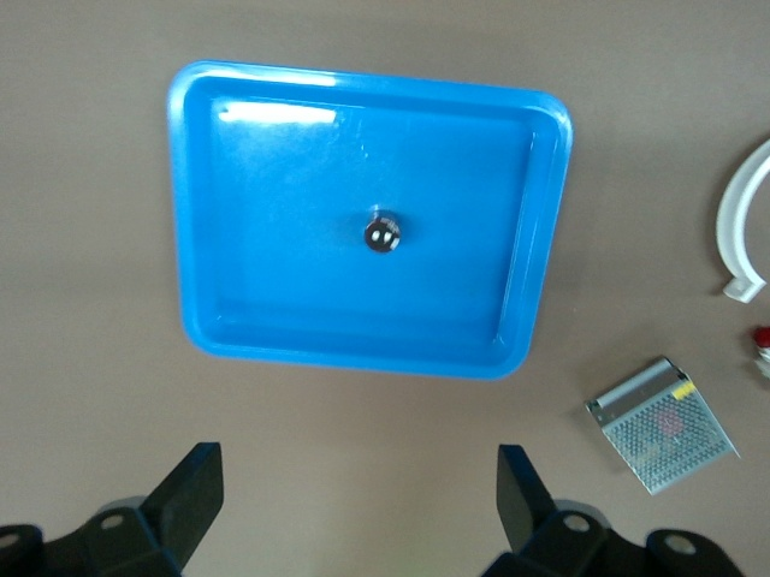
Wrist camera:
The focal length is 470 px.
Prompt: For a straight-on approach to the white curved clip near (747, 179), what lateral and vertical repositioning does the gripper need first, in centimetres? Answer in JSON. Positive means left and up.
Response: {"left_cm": -33, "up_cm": 14}

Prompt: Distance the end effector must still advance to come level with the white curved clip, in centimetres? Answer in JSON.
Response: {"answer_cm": 26}

